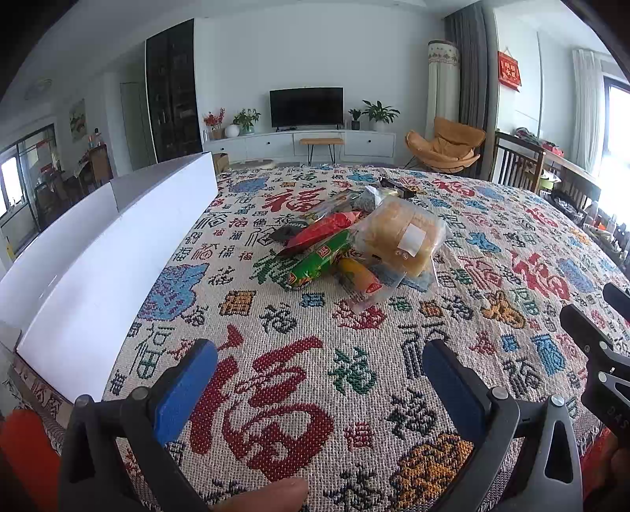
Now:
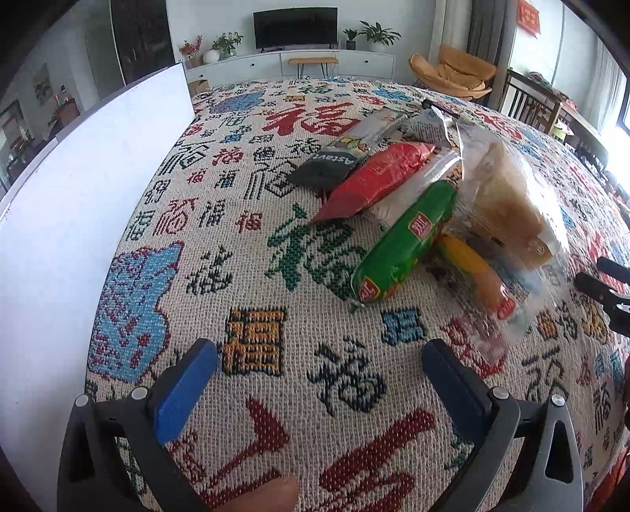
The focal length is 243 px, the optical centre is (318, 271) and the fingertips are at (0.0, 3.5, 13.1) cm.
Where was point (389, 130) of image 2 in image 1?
[341, 206]
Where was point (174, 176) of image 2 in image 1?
[205, 231]
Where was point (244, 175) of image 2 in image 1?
[247, 234]
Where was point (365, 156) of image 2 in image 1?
[312, 222]
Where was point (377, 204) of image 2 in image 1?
[312, 246]
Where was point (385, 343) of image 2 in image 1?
[301, 306]
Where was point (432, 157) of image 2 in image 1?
[358, 219]
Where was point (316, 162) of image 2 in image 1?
[286, 226]
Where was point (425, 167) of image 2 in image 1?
[348, 225]
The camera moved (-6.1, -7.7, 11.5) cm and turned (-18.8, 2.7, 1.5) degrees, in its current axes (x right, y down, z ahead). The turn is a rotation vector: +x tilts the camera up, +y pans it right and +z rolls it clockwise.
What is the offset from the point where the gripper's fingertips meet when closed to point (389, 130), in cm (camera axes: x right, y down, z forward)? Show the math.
Same point in image 1: (341, 206)
Lens distortion: too large to triangulate
Estimated depth ≈ 22.1 cm
Right of the camera ≈ 7.6 cm
Down from the camera ≈ -15.0 cm
Offset = (right, down, depth) - fingertips = (7.6, -15.0, 22.1) - (0.0, 3.5, 13.1) = (7.6, -18.5, 9.0) cm
If I closed now, would that point be between the fingertips? no
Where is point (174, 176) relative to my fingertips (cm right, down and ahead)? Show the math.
Same point in image 1: (205, 231)
Lens distortion: too large to triangulate
Estimated depth ≈ 19.6 cm
Right of the camera ≈ -14.2 cm
Down from the camera ≈ -9.4 cm
Offset = (right, down, depth) - fingertips = (-14.2, -9.4, 19.6) - (0.0, 3.5, 13.1) = (-14.2, -12.9, 6.5) cm
If I closed now, would that point be between the fingertips? no
